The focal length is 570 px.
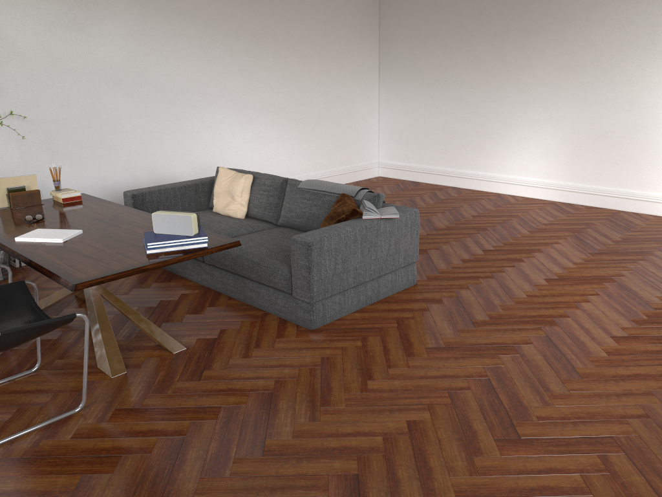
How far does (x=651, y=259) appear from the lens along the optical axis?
530cm

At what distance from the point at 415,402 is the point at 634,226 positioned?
14.8 feet

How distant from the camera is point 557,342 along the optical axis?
375cm

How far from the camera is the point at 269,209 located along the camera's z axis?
5353 mm

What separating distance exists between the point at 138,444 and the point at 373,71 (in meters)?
7.54

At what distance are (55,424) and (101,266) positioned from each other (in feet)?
2.78

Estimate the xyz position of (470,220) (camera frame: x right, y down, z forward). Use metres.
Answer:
(1.65, -0.48, 6.76)

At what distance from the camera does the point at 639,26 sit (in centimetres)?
648

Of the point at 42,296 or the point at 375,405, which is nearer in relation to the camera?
the point at 375,405

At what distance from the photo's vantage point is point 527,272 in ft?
16.5

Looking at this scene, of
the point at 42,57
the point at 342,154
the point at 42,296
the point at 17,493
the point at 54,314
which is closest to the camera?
the point at 17,493

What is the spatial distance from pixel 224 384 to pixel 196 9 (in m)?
5.05

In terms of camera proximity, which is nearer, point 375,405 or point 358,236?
point 375,405

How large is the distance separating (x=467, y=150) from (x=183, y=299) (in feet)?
17.4

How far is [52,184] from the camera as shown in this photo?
595 centimetres

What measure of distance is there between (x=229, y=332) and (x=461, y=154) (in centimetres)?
561

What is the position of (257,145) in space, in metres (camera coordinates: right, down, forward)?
(-0.99, -1.55, 7.74)

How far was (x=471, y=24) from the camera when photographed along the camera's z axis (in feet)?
25.9

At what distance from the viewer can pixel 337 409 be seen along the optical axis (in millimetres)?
3053

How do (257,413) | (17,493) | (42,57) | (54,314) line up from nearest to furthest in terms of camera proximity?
(17,493), (257,413), (54,314), (42,57)

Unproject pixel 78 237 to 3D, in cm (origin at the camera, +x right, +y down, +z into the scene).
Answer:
(-159, -15, 361)

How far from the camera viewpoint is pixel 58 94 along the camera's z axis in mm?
5804

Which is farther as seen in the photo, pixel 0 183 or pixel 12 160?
pixel 12 160
